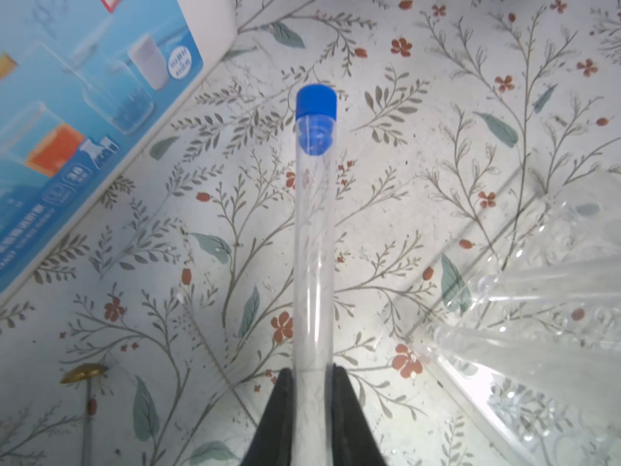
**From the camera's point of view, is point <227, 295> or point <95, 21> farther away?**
point <227, 295>

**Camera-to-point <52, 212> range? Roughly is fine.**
0.15 m

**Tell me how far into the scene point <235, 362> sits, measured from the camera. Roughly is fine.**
0.15 m

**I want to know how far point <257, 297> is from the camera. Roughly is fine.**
0.16 m

